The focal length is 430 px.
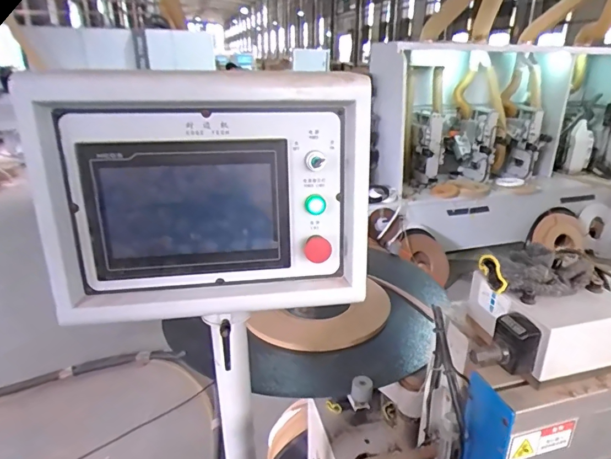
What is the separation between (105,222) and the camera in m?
0.605

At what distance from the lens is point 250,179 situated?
605mm

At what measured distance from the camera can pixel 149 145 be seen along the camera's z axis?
0.573 m

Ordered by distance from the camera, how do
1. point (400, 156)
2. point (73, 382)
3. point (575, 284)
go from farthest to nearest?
1. point (400, 156)
2. point (73, 382)
3. point (575, 284)

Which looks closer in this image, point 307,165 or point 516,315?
point 516,315

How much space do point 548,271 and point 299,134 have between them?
387 millimetres

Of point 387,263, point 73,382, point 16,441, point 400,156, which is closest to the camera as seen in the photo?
point 387,263

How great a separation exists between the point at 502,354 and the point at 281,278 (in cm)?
31.9

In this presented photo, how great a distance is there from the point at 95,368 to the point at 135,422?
0.388 meters

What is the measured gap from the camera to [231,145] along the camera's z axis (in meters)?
0.591

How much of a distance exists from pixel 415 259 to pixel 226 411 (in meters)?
2.098

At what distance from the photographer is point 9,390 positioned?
1.788m

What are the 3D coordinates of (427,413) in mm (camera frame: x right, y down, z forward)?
(220, 331, 762)

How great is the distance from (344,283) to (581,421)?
14.13 inches

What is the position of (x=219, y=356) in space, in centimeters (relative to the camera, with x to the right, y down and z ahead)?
(-14.9, 22.0, 75.5)

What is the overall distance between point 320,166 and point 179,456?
146.5cm

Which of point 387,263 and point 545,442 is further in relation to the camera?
point 387,263

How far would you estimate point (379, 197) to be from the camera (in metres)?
2.686

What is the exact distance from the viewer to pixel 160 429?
1718 mm

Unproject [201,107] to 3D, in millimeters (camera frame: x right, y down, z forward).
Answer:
(-135, -160, 572)

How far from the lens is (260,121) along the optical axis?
594mm

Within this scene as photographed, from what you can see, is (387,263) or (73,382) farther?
(73,382)

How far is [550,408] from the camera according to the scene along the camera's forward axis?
0.506 meters
